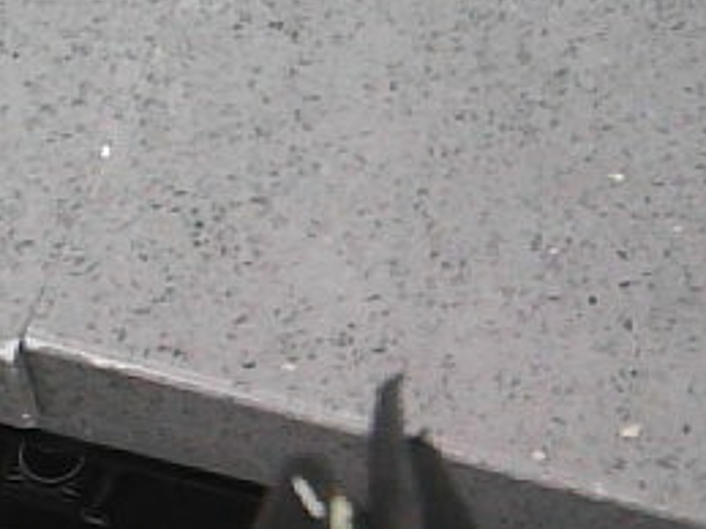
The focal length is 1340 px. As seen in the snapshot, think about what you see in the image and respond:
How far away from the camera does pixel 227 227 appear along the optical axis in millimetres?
331

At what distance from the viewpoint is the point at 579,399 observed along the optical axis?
1.030ft

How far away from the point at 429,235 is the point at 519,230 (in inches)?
0.90

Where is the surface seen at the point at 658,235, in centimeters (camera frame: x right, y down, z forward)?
(7.7, -0.7, 34.0)

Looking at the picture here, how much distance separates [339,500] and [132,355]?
0.698 ft

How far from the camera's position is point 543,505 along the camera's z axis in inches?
12.21

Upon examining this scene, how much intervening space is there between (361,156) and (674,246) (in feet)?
0.270

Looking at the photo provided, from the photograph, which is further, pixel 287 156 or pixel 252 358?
pixel 287 156

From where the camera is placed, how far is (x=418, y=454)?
0.114 meters

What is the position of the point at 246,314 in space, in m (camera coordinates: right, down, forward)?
(-0.025, 0.012, 0.319)

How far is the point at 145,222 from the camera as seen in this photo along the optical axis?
0.331m

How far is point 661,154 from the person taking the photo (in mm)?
353

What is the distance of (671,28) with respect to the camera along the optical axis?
37.7 cm

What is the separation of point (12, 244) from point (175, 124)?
5.3 cm

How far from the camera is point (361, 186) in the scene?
0.341 m

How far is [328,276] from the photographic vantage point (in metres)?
0.326

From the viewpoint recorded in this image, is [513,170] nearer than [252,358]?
No

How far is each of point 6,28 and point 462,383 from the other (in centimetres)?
15.7

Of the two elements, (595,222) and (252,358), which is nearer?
(252,358)

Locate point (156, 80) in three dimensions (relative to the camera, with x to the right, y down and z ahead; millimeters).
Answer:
(-52, -49, 354)
